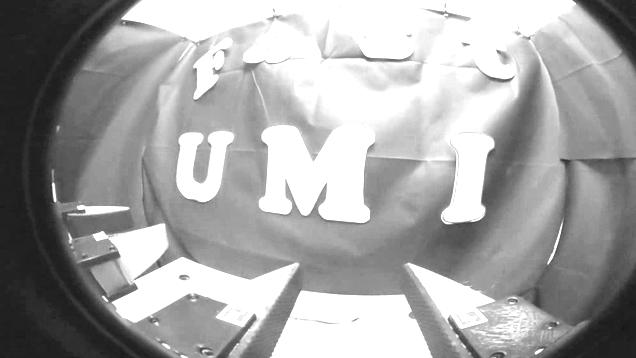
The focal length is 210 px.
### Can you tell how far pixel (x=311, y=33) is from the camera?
69.2 cm

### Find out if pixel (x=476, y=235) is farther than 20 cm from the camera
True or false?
true

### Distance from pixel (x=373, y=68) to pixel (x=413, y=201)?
52.2 cm

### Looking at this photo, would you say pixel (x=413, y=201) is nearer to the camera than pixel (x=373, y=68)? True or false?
true

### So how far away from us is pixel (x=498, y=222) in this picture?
44.7 cm

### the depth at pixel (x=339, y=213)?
57.6 cm

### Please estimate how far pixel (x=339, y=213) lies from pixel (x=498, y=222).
51.6 cm

